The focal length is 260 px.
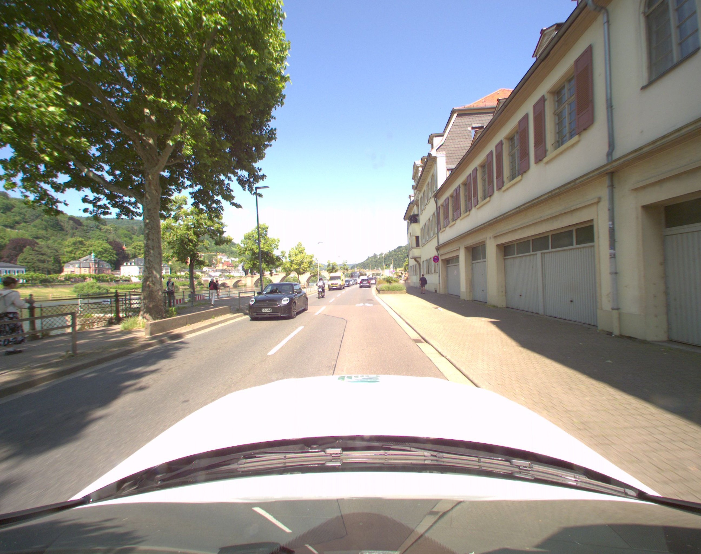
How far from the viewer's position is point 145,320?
882 centimetres

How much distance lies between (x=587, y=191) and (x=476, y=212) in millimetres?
7117

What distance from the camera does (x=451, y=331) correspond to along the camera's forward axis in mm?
7027

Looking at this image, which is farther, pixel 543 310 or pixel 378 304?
pixel 378 304

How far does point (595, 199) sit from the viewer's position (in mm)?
6439

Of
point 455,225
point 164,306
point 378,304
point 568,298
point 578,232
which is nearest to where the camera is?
point 578,232

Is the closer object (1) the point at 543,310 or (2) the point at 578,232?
(2) the point at 578,232

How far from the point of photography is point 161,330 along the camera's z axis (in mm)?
7480

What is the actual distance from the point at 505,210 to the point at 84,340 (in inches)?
563

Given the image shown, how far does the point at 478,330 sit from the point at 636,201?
425 cm

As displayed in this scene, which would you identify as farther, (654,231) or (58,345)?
(58,345)

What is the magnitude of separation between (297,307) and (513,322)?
798 cm

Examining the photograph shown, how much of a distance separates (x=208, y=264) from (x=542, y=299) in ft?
70.2

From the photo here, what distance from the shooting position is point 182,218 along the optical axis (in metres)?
19.3

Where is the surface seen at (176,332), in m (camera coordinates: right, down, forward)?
(-5.06, 1.59, 7.43)

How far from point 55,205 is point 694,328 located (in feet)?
63.9

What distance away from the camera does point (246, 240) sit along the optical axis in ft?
104

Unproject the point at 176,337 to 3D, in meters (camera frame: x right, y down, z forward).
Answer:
(-4.83, 1.66, 7.08)

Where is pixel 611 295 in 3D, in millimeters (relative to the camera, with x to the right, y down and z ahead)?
(5836, 450, 5990)

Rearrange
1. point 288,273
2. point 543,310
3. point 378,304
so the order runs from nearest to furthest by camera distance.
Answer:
point 543,310 < point 378,304 < point 288,273

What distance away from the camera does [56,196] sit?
10095 millimetres

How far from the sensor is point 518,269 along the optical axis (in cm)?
1057

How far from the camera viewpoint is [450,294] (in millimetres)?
19569
